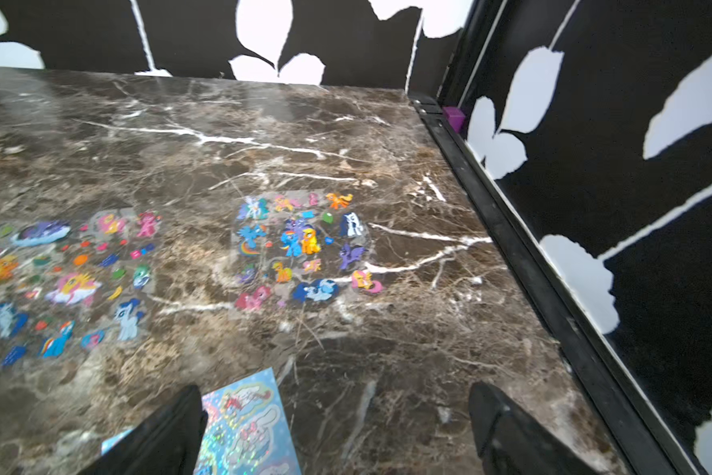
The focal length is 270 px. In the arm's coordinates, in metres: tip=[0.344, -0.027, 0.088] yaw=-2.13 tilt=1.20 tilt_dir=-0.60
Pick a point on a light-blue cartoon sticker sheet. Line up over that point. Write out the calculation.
Light-blue cartoon sticker sheet: at (247, 445)
Spot straight below the gripper: (322, 433)
Error right in the image ≈ -0.040 m
Error up in the image ≈ -0.006 m
Image right, in the arm's axes = (cos(yaw), sin(yaw)) = (cos(-2.13), sin(-2.13)) = (-0.531, -0.848)
Image up, in the arm's axes = (-sin(yaw), cos(yaw)) = (0.848, -0.531)
Move = error right × image right + error up × image up = -0.040 × (-0.531, -0.848) + (-0.006) × (0.848, -0.531) = (0.016, 0.037) m
Goal = tip + move = (0.344, -0.027) + (0.016, 0.037) = (0.360, 0.010) m
Length of the move = √(0.016² + 0.037²) = 0.040 m
Lined up already (within 0.02 m)? 0.040 ≥ 0.02, so no
